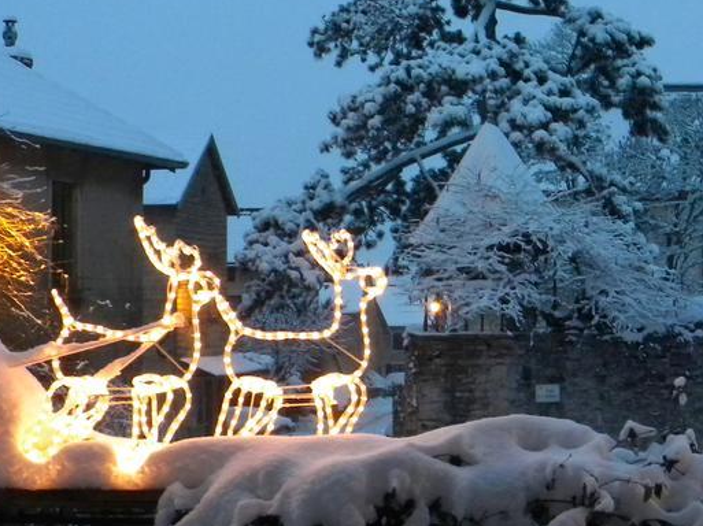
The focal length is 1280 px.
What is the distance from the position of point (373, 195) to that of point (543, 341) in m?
4.62

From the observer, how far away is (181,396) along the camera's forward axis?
1764 cm

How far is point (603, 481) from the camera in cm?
263

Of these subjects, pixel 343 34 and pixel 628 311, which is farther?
pixel 343 34

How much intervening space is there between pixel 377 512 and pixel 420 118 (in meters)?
16.4

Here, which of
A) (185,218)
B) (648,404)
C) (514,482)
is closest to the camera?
(514,482)

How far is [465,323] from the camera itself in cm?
1678

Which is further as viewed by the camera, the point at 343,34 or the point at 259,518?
the point at 343,34

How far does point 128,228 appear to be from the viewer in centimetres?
1981

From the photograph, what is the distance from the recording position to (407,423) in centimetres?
1606

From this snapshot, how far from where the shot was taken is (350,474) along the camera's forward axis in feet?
9.01

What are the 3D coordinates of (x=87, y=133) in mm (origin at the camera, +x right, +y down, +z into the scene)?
(-3515, -1739, 18077)

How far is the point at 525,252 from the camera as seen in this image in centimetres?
1637

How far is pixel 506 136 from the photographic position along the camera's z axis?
1773 cm

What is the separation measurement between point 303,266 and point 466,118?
3.17 metres

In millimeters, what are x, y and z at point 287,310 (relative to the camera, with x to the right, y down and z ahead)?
(-919, 695, 19109)

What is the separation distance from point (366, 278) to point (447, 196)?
34.4ft

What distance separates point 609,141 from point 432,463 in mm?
23244

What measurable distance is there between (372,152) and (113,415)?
20.8ft

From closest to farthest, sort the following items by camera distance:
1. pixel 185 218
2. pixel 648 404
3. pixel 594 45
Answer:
pixel 648 404 < pixel 594 45 < pixel 185 218

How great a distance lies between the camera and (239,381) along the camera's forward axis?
5.76 metres

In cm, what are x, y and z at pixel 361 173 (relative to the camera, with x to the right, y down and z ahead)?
(16, -133, 1931)
